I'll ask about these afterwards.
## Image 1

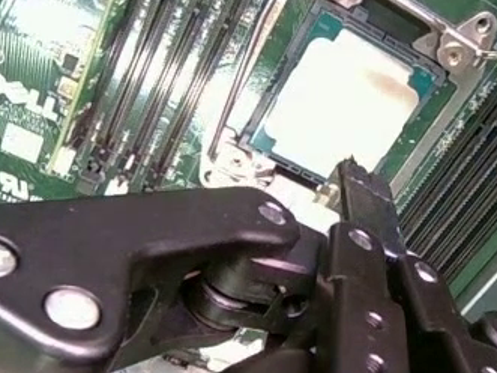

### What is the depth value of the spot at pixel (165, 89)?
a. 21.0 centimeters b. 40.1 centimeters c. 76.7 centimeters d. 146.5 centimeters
a.

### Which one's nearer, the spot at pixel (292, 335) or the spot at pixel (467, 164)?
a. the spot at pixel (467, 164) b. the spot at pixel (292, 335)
b.

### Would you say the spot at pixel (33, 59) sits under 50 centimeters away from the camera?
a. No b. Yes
b.

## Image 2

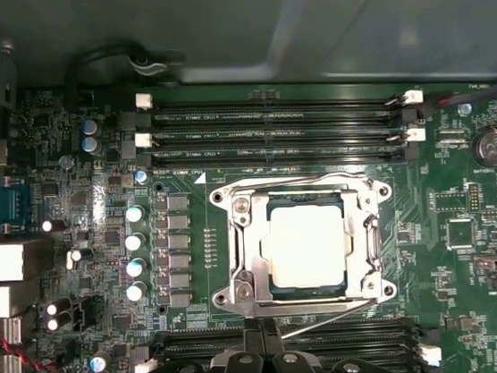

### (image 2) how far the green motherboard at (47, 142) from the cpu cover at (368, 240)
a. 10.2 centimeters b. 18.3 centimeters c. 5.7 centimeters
b.

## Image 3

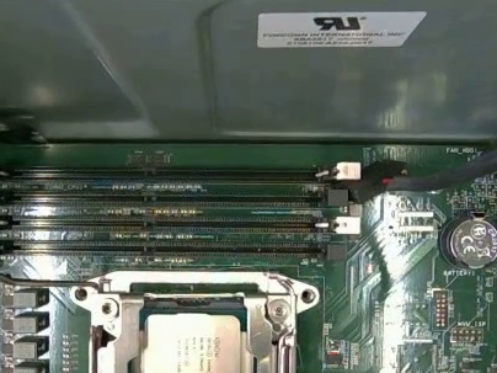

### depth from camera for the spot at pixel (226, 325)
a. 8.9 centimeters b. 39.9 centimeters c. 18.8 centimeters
c.

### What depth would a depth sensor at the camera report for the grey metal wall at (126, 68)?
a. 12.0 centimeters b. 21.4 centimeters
a.

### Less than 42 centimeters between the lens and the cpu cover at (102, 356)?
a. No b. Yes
b.

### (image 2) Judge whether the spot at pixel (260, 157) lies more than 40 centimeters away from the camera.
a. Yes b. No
b.

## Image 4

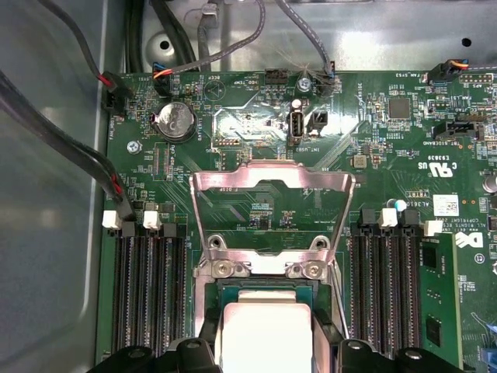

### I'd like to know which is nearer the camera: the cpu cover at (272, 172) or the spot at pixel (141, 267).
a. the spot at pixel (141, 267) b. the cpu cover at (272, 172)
b.

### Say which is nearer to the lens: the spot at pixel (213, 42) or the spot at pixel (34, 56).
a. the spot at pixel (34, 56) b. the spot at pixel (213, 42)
a.

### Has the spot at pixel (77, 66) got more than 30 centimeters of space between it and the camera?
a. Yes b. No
b.

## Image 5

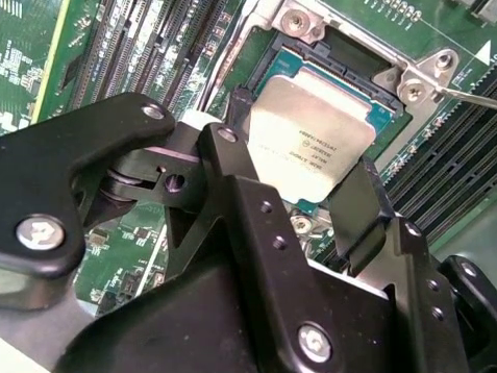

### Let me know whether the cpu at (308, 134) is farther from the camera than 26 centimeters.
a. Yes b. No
b.

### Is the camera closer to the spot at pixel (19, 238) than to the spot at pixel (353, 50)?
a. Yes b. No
a.

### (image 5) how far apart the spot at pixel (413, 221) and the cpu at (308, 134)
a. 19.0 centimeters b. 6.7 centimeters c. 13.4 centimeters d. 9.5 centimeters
b.

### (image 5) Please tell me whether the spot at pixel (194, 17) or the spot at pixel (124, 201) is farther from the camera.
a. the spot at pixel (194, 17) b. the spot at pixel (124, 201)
a.

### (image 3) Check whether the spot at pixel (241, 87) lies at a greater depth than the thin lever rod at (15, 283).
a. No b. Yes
a.

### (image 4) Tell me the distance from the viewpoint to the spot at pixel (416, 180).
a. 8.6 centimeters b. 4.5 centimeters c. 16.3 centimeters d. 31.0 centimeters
c.

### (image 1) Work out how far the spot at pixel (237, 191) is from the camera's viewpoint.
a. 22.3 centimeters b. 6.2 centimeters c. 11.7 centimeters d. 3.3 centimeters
c.

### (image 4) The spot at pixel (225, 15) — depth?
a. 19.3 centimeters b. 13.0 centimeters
a.

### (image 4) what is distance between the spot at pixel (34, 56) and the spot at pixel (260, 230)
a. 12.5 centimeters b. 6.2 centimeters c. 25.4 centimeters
a.

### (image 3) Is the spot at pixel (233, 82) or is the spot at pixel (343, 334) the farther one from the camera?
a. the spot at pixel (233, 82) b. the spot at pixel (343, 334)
b.

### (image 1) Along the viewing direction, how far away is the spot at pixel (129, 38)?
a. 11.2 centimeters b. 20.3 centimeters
b.

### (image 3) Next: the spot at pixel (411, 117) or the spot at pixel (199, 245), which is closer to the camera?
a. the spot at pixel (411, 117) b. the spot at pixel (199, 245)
a.

